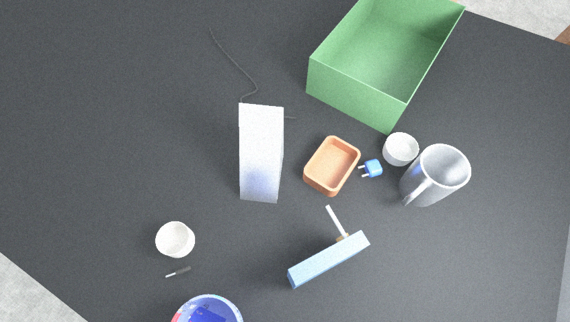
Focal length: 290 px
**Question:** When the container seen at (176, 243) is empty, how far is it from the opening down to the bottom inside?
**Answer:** 34 millimetres

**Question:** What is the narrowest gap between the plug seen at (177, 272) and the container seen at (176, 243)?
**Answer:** 20 millimetres

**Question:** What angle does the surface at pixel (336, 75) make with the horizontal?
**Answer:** 90°

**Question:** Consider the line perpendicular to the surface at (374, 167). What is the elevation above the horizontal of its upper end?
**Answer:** 87°

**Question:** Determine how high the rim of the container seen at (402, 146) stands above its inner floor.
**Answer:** 26 millimetres

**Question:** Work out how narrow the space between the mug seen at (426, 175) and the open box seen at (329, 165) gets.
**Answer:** 89 millimetres

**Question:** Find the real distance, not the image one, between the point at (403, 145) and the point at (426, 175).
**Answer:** 156 millimetres

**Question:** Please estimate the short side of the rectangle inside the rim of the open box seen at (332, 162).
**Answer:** 67 millimetres

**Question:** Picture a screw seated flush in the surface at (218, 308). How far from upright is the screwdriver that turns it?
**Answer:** 0°

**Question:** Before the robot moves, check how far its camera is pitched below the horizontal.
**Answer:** 64°

